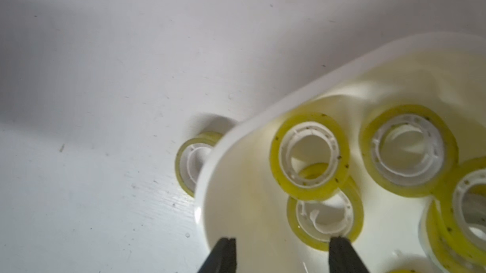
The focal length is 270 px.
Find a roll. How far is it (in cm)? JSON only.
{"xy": [195, 149], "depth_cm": 18.6}
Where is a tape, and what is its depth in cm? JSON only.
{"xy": [412, 181], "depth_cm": 14.1}
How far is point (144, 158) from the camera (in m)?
0.209
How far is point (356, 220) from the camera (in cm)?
16.5
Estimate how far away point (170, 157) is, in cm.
20.6
